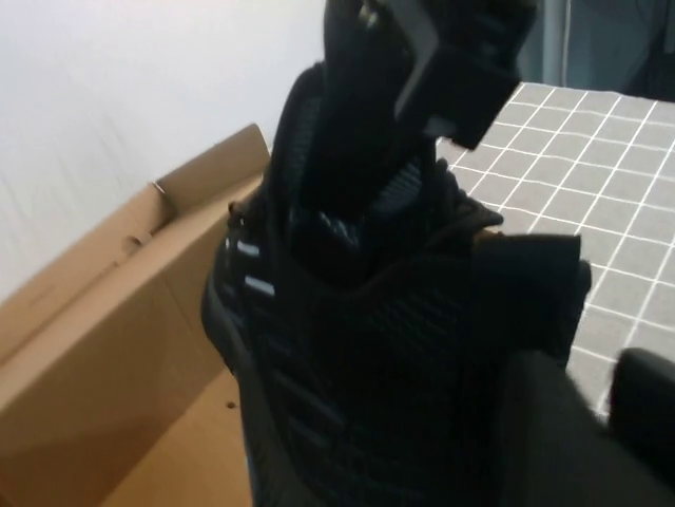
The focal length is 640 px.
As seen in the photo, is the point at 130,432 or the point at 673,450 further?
the point at 130,432

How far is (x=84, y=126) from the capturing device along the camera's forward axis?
59.2 cm

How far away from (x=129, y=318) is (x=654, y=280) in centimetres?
42.4

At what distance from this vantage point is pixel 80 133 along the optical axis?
59.1 cm

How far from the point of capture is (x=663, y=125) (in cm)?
70.1

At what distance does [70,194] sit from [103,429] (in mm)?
249

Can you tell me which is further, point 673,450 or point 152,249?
point 152,249

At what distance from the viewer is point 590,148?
69.9 centimetres

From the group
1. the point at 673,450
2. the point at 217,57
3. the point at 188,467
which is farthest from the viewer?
the point at 217,57

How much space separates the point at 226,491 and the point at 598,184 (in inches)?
18.40

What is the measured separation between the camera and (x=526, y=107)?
2.589ft

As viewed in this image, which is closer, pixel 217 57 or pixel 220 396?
pixel 220 396

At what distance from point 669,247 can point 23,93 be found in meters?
0.569

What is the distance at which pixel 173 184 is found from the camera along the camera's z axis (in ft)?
2.139

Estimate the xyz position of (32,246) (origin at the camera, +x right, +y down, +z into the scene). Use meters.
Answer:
(-0.275, -0.019, 0.589)

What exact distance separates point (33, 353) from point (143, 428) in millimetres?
103

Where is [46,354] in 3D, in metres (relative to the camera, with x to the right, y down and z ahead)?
(-0.199, 0.060, 0.448)

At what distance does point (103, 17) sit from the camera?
0.571m

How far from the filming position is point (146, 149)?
654 mm

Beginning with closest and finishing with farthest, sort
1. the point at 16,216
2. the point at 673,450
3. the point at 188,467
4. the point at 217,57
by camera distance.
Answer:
1. the point at 673,450
2. the point at 188,467
3. the point at 16,216
4. the point at 217,57

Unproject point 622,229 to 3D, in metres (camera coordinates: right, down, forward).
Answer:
(0.268, -0.035, 0.598)

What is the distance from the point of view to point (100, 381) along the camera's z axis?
444 millimetres

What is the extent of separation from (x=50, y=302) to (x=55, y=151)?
0.448 ft
